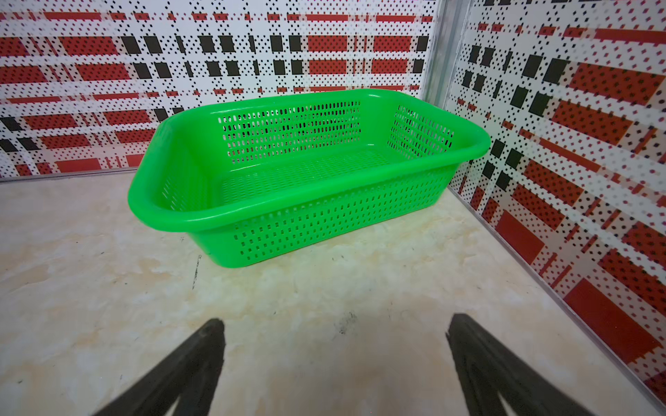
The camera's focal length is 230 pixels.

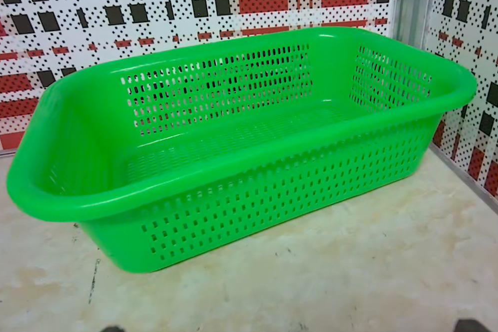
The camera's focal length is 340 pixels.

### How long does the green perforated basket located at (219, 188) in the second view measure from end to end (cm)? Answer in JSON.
{"value_cm": 37.9}

